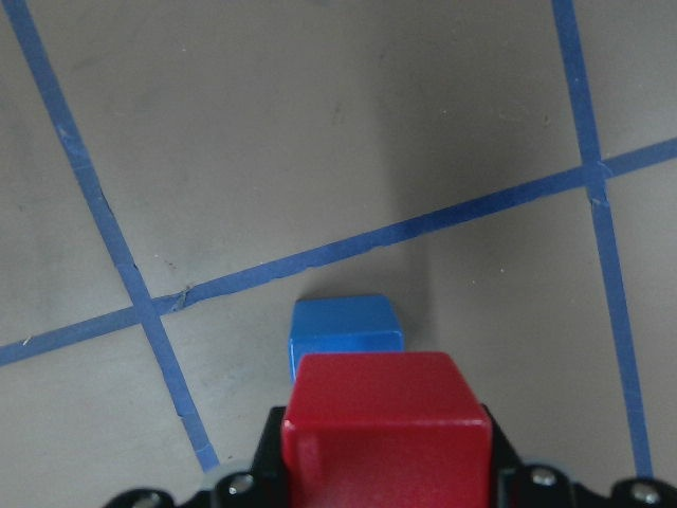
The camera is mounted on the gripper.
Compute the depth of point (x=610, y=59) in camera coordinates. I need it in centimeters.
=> 23.4 centimeters.
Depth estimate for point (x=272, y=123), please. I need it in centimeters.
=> 23.4 centimeters.
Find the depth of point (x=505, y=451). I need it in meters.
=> 0.122 meters.
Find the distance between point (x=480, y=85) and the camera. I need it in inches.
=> 9.2 inches.
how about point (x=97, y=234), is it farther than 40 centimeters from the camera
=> No.
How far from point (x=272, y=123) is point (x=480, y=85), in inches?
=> 4.0 inches.
